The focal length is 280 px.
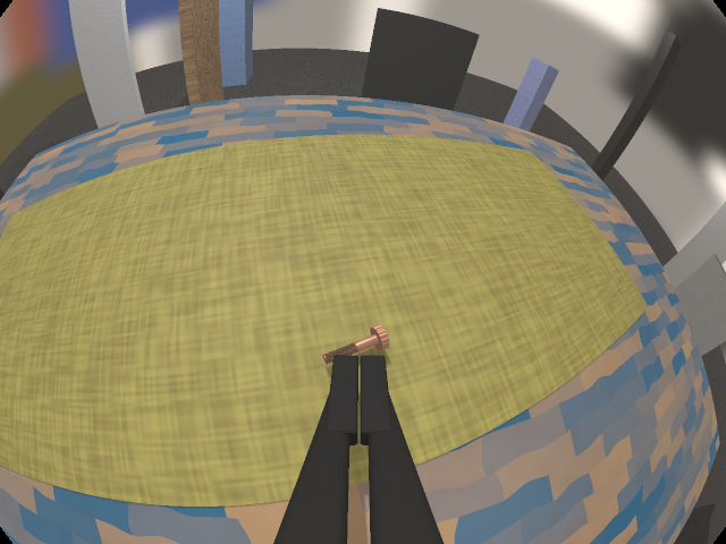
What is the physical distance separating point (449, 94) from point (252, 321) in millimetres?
1804

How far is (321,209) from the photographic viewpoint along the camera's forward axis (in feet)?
0.570

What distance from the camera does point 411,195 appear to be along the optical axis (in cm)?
19.6

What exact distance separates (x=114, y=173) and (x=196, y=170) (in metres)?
0.100

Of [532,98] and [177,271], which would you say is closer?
[177,271]

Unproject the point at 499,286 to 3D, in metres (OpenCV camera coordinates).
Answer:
(0.087, 0.009, 0.161)

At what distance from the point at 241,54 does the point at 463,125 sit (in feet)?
7.947

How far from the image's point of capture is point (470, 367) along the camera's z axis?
127 millimetres

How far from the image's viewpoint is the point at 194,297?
0.125 meters

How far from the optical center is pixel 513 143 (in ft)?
1.025

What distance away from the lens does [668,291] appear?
0.212 m

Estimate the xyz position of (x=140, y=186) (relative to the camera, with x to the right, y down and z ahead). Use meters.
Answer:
(-0.181, -0.069, 0.165)

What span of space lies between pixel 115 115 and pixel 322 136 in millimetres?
1817

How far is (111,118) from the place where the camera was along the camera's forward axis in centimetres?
97.9

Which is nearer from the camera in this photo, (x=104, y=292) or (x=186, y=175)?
(x=104, y=292)

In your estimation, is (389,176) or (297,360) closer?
(297,360)

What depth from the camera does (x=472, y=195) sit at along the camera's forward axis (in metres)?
0.212

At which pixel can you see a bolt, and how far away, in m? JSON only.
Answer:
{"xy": [374, 339], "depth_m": 0.121}
